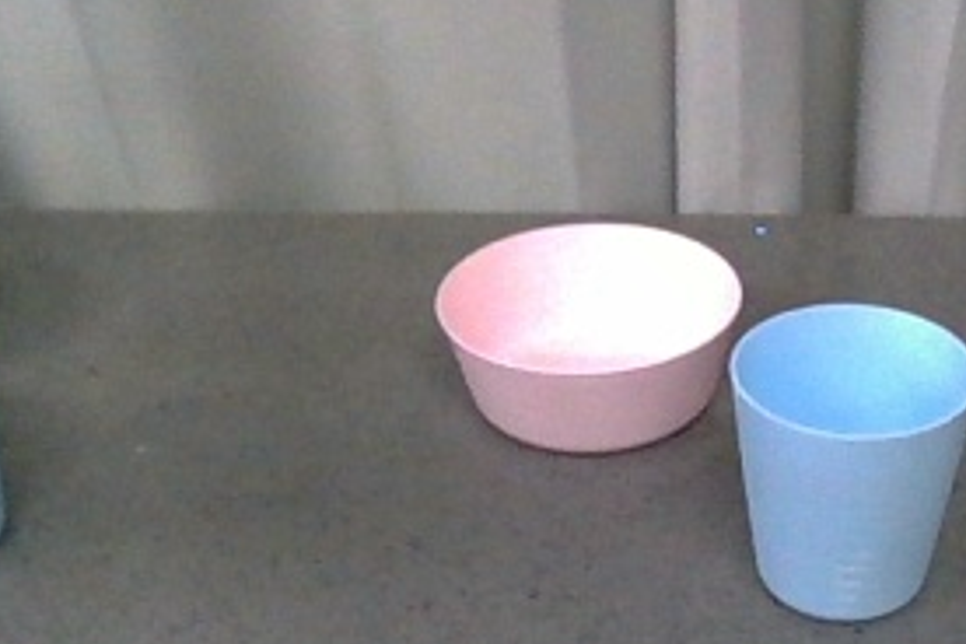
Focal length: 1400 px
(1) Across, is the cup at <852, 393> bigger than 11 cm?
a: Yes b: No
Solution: b: No
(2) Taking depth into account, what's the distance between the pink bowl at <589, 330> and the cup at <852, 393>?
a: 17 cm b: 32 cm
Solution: a: 17 cm
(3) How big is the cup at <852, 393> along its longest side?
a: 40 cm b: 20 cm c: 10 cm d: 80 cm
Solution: c: 10 cm
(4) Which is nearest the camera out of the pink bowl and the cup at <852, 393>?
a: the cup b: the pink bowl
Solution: a: the cup
